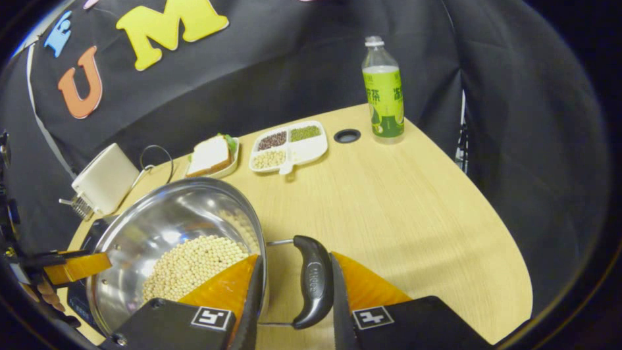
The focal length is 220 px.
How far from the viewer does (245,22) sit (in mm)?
444

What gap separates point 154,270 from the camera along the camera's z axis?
20.5 cm

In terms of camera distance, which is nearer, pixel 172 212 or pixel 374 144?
pixel 172 212

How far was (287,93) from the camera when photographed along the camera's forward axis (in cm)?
61.4

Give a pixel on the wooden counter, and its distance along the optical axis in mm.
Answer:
[408,208], 256 mm

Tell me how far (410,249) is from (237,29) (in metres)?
0.709

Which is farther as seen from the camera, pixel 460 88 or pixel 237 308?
pixel 460 88

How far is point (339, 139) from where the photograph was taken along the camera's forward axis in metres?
0.425

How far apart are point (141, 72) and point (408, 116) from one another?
955 mm

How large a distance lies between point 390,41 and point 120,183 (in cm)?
100.5

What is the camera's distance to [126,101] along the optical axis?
49.7cm

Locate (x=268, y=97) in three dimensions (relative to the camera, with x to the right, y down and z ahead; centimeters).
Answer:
(-12.8, -27.7, 61.3)

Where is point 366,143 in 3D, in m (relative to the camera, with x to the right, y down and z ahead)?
(0.107, -0.067, 0.392)

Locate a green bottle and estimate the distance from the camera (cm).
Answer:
[384, 93], 30.3 cm

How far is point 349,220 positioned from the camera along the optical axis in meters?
0.267

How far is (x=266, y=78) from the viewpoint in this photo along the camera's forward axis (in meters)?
0.574

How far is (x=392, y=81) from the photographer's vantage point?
11.34 inches

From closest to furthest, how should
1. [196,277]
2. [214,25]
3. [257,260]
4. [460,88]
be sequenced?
[257,260]
[196,277]
[214,25]
[460,88]

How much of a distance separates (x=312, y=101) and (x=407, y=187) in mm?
477
